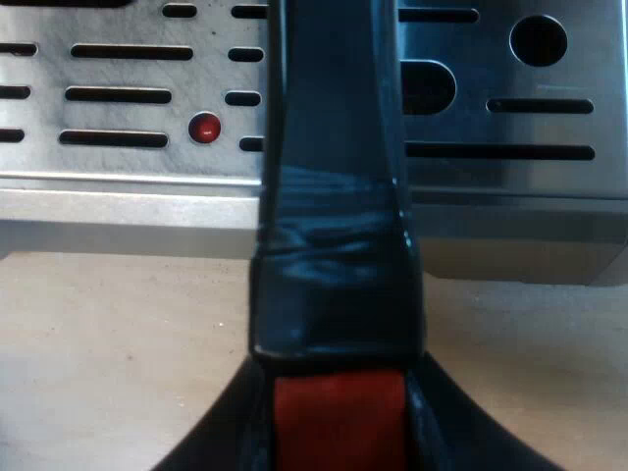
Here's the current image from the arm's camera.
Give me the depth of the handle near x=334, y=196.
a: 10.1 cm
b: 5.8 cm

a

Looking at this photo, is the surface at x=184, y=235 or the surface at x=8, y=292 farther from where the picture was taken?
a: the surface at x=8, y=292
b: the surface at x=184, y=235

a

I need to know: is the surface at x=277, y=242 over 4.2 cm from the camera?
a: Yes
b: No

a

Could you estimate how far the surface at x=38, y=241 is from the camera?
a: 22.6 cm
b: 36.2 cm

a

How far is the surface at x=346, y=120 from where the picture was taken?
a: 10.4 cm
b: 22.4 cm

a

